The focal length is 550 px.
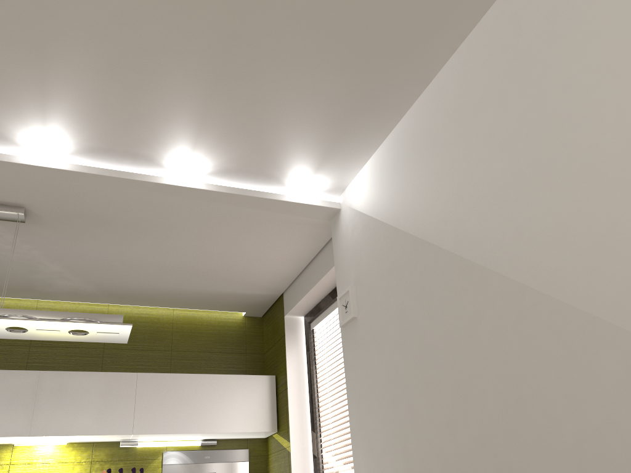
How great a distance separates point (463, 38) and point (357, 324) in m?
1.49

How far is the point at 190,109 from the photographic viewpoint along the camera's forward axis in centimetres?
254

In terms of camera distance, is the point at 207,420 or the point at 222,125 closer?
the point at 222,125

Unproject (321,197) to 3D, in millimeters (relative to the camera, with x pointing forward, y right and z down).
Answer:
(3311, 35, -237)

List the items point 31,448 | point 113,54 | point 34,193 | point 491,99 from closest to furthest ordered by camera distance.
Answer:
point 491,99, point 113,54, point 34,193, point 31,448

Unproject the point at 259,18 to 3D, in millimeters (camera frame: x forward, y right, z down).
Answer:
(2099, -214, -839)

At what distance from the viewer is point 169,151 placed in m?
2.80

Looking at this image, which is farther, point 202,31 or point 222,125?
point 222,125

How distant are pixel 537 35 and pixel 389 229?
112 centimetres

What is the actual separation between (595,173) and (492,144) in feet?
1.64

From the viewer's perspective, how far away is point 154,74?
2.32 meters

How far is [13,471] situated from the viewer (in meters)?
3.73

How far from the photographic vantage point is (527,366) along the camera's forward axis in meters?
1.75

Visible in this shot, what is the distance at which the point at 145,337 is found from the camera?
446 centimetres

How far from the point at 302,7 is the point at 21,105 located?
1.34m

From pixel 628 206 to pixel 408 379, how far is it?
1.24m

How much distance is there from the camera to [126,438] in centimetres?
394

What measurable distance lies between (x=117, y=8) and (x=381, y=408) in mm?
2028

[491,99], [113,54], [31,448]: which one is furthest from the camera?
[31,448]

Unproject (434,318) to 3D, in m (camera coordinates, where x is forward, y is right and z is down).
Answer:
(2.25, 0.49, 0.34)

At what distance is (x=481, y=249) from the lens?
2.02 m

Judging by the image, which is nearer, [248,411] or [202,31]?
[202,31]

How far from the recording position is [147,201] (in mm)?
3056
